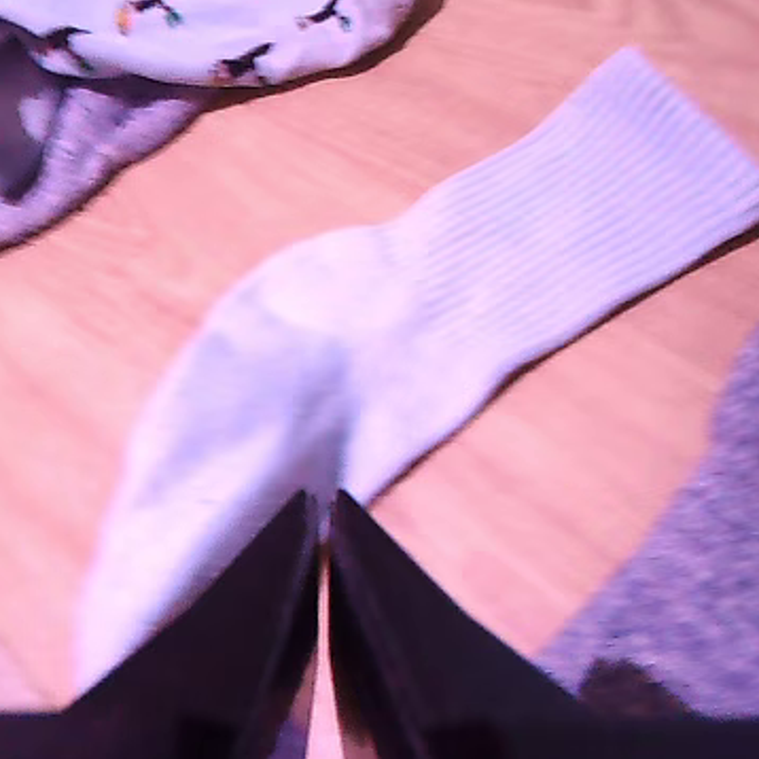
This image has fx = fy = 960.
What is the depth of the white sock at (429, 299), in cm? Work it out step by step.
Real size: about 19.9 cm
Edge pixels: (104, 533), (696, 109)
Apparent size = sqrt((696 - 104)^2 + (533 - 109)^2) = 728 px
Depth = focal length * real size / apparent size = 960 * 19.9 / 728 = 26.2 cm
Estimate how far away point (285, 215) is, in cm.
31.4
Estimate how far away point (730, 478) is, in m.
0.220
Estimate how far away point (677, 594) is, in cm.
21.3
